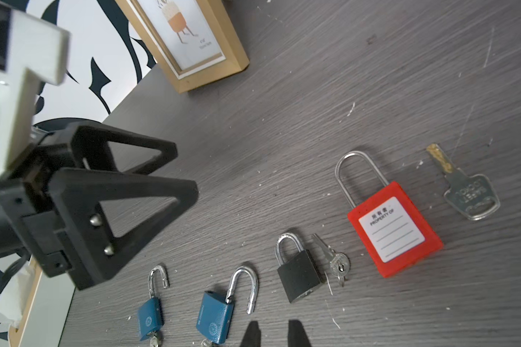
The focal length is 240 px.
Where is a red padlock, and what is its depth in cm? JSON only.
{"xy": [397, 235], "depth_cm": 14.8}
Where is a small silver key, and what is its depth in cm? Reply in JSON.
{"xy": [339, 264], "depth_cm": 18.4}
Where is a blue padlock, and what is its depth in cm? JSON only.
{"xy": [217, 304], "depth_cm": 23.4}
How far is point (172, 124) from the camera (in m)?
0.399
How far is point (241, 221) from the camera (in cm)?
25.8
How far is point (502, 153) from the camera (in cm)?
14.3
